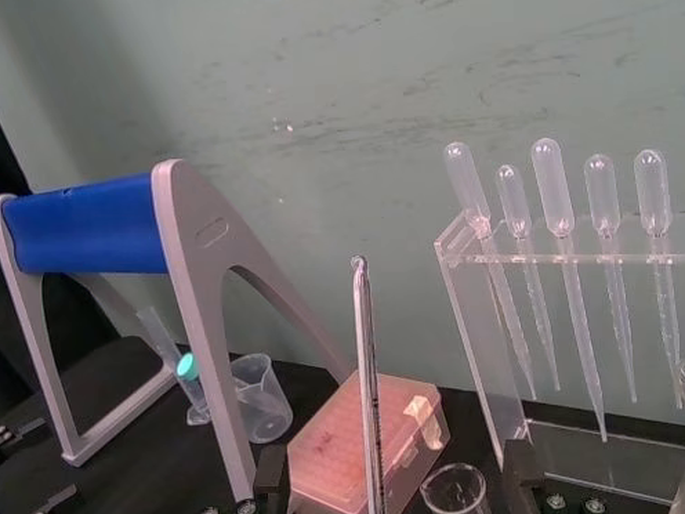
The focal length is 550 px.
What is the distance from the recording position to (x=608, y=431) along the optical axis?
37.5cm

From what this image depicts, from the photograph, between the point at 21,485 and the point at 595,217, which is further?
the point at 21,485

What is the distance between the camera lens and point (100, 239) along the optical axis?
0.425 metres

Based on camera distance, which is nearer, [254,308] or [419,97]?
[419,97]

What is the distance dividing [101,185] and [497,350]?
0.307 meters

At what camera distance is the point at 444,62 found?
611 millimetres

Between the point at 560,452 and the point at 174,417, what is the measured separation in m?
0.407

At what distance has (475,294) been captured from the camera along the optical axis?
33.9cm

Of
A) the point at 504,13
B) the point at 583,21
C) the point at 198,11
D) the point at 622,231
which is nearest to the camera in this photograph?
the point at 622,231

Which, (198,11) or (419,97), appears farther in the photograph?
(198,11)

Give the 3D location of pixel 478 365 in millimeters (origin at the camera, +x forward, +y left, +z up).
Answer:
(350, -89, -71)

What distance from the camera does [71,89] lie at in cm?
107.4

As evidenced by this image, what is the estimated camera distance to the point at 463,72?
1.980 ft

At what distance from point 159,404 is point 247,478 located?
285 millimetres

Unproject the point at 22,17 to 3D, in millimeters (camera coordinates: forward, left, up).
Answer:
(1038, 594, 446)

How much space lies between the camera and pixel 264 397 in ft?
1.649

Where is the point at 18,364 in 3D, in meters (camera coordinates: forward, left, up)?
(0.899, 0.528, -0.175)

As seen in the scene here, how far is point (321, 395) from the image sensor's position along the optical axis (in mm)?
546

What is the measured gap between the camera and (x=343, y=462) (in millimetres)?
377

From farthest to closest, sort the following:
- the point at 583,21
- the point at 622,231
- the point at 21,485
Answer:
the point at 21,485
the point at 583,21
the point at 622,231

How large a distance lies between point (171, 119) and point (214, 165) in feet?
0.350

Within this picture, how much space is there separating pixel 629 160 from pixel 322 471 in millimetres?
432

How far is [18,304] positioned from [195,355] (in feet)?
0.894
